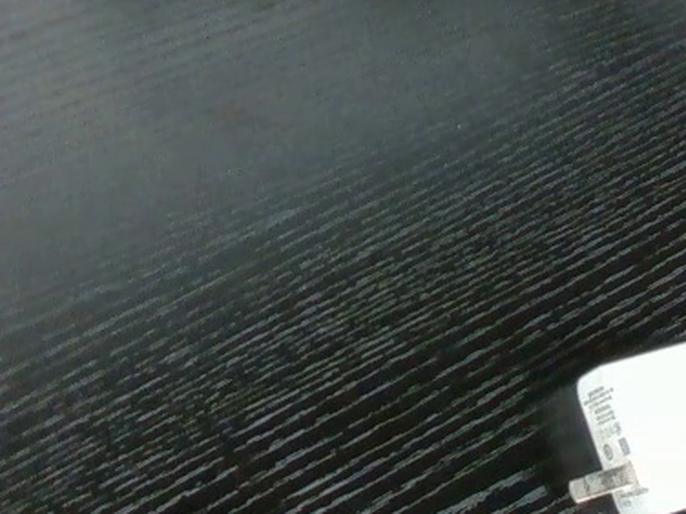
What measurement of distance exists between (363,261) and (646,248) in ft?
0.314

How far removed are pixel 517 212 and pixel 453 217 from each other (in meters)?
0.022

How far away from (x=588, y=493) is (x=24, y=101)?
0.207 metres

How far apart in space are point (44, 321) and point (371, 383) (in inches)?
3.80

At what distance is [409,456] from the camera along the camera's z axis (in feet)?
1.065

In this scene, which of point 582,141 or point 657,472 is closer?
point 657,472

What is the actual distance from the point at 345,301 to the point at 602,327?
3.29 inches

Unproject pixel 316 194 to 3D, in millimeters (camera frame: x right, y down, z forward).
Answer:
(-8, -20, 353)

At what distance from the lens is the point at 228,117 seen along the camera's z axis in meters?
0.359

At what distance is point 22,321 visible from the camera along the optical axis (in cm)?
32.4

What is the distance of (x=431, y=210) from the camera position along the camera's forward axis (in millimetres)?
356

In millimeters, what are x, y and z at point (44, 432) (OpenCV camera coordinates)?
(-83, 50, 313)

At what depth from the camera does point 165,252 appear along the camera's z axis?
33.8 cm

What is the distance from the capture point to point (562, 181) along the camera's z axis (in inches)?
14.44

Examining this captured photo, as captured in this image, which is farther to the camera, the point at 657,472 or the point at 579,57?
the point at 579,57

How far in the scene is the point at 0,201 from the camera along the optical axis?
0.337m

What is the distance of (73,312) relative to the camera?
327 mm

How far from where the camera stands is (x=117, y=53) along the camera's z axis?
361 mm

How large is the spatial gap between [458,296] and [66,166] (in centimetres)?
12.6

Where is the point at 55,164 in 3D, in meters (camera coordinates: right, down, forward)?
(-0.087, -0.027, 0.344)
